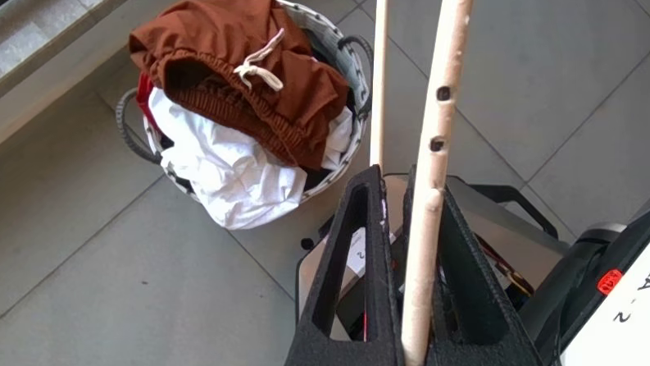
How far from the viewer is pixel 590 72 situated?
4.535 feet

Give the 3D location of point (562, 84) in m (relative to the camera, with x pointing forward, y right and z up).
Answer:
(1.367, 0.615, 0.255)

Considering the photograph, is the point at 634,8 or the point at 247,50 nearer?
the point at 247,50

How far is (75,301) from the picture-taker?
44.90 inches

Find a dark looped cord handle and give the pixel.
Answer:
[125, 132]

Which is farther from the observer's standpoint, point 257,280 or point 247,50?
point 257,280

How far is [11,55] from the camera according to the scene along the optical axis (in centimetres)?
92.9

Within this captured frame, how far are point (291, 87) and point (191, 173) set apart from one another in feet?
0.69

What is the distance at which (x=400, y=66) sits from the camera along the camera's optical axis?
4.303 feet

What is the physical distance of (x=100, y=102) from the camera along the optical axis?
1.20 meters

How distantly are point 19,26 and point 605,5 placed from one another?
1372mm

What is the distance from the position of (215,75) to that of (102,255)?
1.932 ft

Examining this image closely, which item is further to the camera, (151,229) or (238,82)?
(151,229)

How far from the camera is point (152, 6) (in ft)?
3.74

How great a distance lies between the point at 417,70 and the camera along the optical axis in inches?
52.09

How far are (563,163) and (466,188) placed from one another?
44.8 centimetres

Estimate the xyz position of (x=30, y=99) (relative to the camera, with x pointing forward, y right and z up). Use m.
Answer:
(1.065, -0.574, 0.161)

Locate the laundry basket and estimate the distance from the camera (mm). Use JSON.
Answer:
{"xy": [347, 58], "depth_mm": 944}

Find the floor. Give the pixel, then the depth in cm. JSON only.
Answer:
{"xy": [68, 363], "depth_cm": 112.3}

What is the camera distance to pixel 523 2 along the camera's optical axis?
137.7cm
